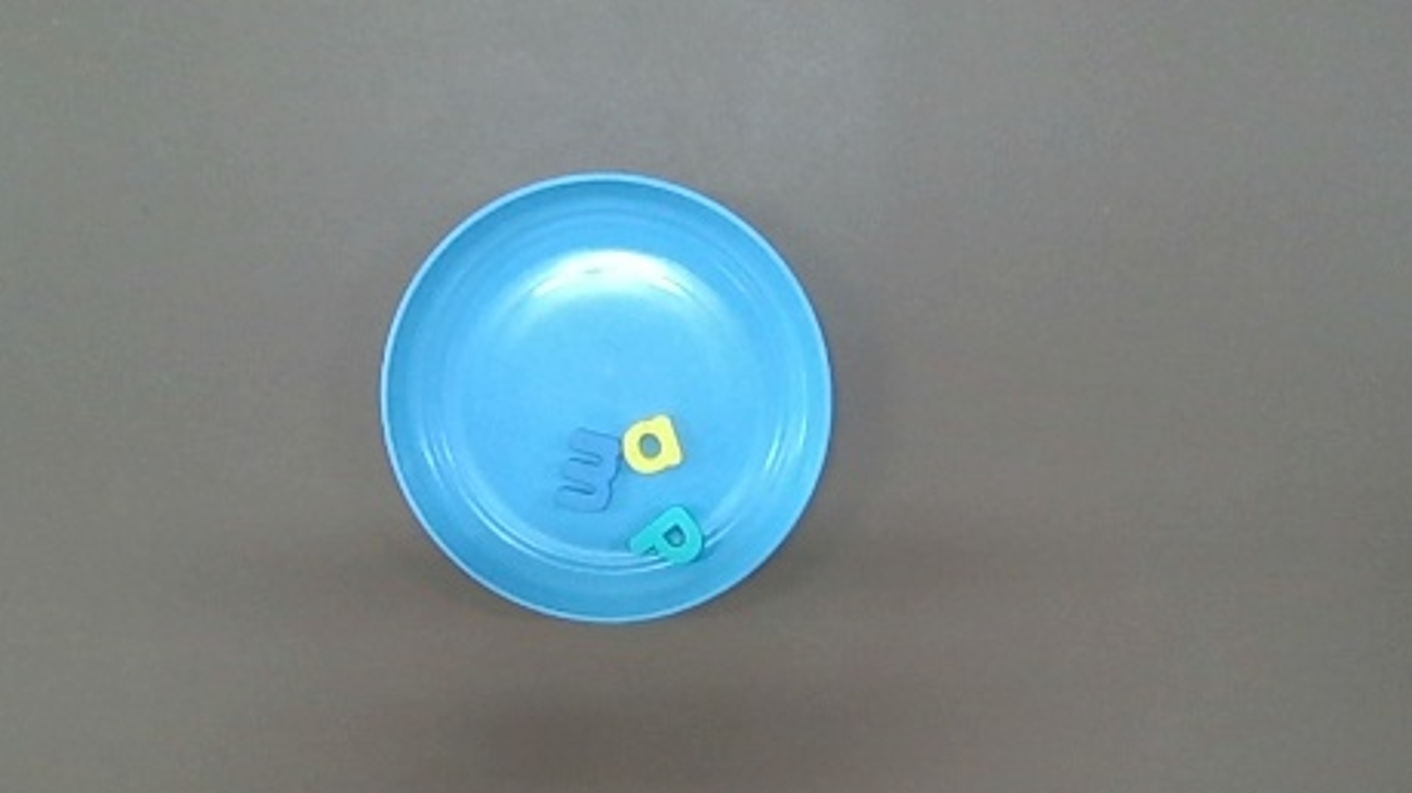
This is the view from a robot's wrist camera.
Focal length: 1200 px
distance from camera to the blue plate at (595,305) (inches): 21.1
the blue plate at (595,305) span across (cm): 19.7
